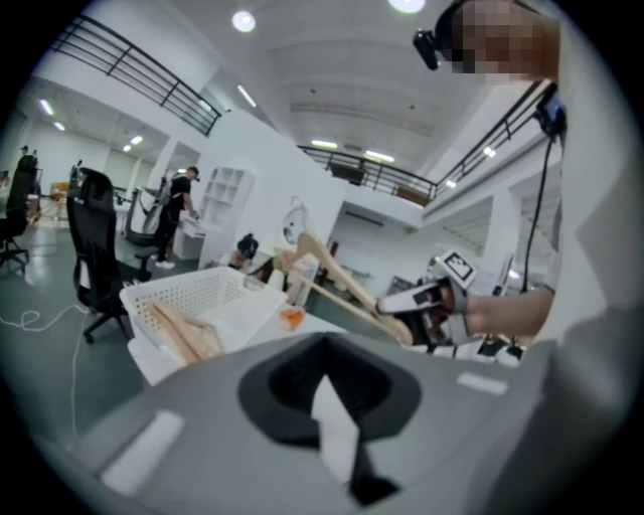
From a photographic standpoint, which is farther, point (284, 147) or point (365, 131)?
point (365, 131)

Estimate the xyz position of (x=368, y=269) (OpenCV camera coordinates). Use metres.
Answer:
(1.339, 0.314, 4.419)

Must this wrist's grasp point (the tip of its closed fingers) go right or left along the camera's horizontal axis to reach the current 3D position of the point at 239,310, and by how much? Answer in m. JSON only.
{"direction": "left", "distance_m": 0.303}

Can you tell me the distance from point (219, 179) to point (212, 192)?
0.285m

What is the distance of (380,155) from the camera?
5052 mm

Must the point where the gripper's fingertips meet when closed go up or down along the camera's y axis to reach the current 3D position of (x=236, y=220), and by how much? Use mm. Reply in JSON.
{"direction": "up", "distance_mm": 738}

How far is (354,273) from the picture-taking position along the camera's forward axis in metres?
4.470

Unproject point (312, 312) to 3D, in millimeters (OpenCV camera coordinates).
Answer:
(-196, 914, 2485)

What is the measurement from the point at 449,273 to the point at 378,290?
4555 mm

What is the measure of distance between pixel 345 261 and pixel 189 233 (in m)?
3.808

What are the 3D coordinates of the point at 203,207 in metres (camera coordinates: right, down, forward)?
(-2.416, -1.027, 2.497)

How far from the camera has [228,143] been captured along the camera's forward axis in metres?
2.544

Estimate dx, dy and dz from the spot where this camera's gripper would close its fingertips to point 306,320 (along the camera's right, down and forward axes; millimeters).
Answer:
(-98, 265, 635)

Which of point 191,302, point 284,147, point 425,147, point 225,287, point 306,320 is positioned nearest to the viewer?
point 191,302

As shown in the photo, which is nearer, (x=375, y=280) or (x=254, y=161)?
(x=254, y=161)

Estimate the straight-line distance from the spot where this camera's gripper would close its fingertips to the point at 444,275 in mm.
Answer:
214

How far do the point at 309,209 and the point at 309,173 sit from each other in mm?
611

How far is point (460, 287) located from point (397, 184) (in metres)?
4.269

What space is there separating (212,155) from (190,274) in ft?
13.125

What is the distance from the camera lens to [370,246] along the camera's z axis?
14.367ft

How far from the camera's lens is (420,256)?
418.7cm

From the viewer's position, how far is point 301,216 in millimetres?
2317

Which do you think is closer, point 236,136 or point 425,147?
point 236,136

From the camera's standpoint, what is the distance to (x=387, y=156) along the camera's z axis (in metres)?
4.998

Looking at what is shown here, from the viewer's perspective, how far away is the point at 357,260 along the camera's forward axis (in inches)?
175.24

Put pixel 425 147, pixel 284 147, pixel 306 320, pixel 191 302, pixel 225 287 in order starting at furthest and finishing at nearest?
1. pixel 425 147
2. pixel 284 147
3. pixel 306 320
4. pixel 225 287
5. pixel 191 302

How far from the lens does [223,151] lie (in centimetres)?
256.6
